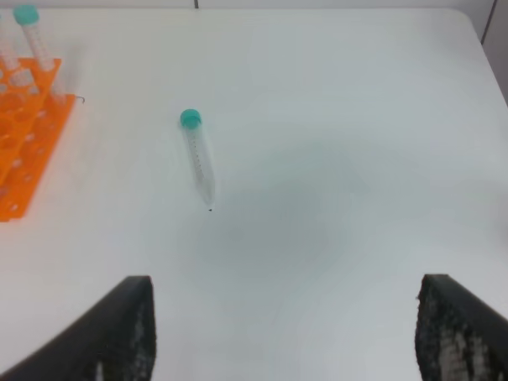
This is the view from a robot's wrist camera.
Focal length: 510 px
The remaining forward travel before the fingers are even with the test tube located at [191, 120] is 43.2 cm.
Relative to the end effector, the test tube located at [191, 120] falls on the left.
